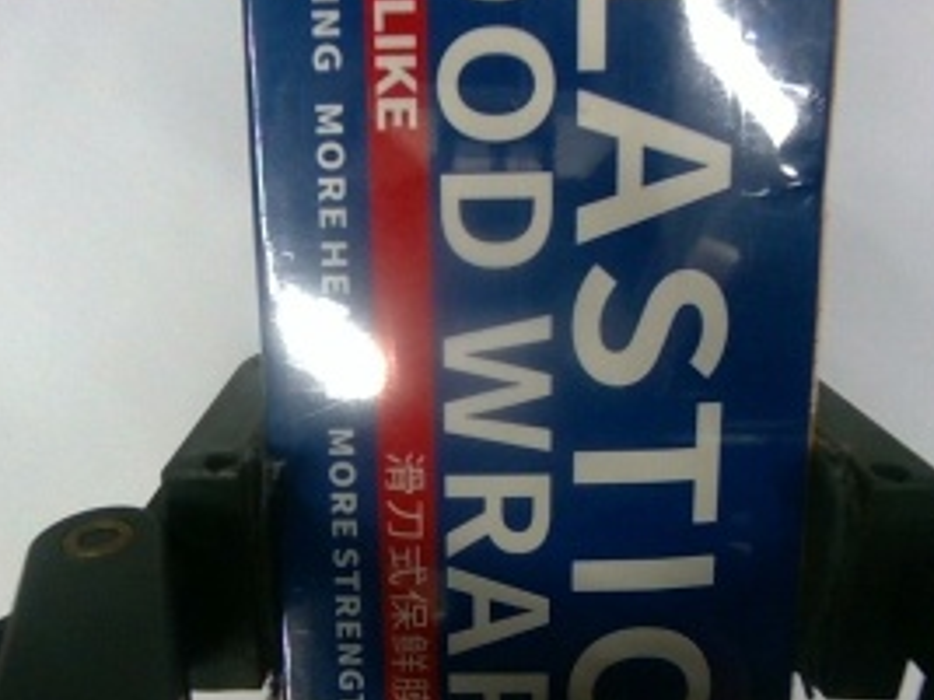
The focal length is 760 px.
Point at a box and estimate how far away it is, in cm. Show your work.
Location: (540, 110)
Opposite edges: (267, 367), (809, 367)
Size in the image = 809 - 267 = 542 px
Physical size ≈ 5.5 cm
Distance from the camera = focal length * physical size / size in the image = 760 * 5.5 / 542 = 7.7 cm
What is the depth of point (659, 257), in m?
0.074
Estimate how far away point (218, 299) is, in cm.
21.8
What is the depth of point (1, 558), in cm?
21.4
